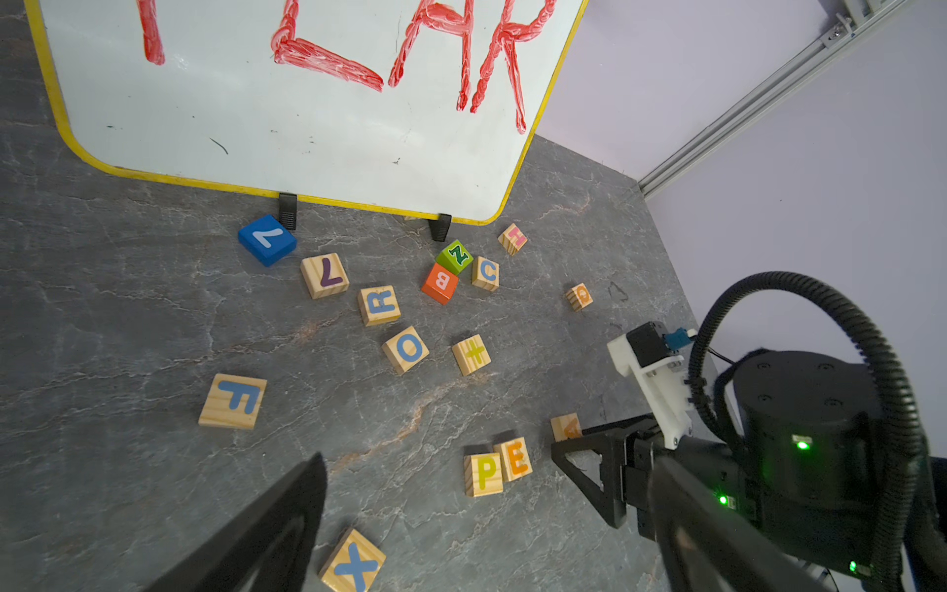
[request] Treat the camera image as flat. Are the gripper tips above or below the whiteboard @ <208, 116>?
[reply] Below
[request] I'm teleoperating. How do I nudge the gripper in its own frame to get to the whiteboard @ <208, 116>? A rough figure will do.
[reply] Left by 19 cm, then up by 9 cm, then forward by 20 cm
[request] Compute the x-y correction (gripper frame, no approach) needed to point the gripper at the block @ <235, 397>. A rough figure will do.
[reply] Left by 16 cm, then down by 7 cm
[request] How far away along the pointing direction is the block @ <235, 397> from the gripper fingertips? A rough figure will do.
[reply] 11 cm
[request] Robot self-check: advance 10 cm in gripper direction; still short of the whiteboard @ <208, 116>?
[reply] Yes
